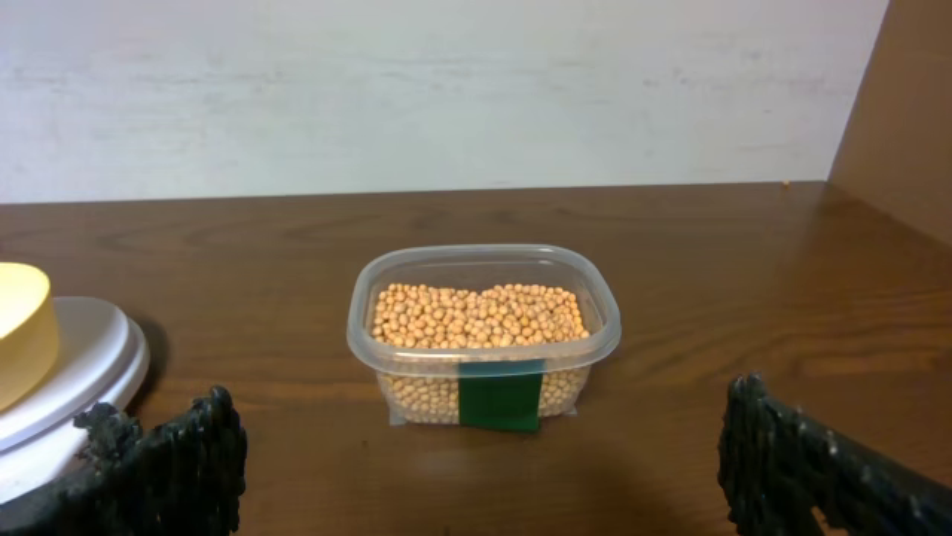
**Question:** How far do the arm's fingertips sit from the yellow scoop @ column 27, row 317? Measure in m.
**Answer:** 0.287 meters

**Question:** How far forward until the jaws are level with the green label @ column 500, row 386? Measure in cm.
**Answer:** 14.4 centimeters

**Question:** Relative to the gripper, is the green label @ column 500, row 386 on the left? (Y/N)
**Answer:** N

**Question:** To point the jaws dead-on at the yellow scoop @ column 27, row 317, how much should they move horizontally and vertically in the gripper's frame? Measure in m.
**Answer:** 0.239 meters left and 0.061 meters down

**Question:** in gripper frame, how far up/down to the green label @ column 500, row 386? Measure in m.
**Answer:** 0.101 meters down

